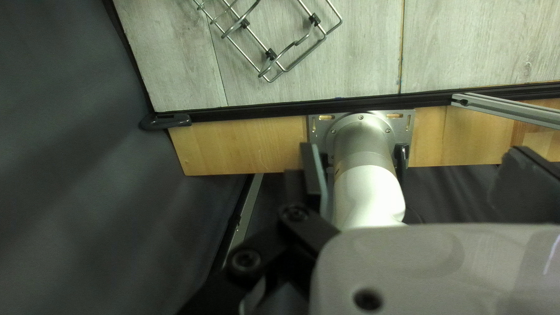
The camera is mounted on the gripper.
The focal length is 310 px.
Prompt: How far is the point at [551, 203] from me, looking through this camera, in centimeters?
Response: 11.7

Prompt: I'd like the distance from the camera to the point at [557, 193]. (in centimeters)
Response: 11.4

Prompt: Say how far the point at [345, 63] is from the point at [557, 193]. (in centimeters)
Response: 44.7

Prompt: What is the depth value of the point at [334, 71], in centimeters?
Response: 53.7

Prompt: how far between the point at [551, 203] and the point at [334, 71]
(in centimeters)
Response: 45.0

Prompt: The point at [511, 200] and the point at [345, 63]: how much farther off is the second one, in centimeters?
Response: 38.9

Prompt: the camera and the point at [399, 163] more than 85 centimetres apart? True or false?
Response: false

Prompt: I'd like the distance from the camera to the point at [187, 264]. (in centimeters)
Response: 65.3

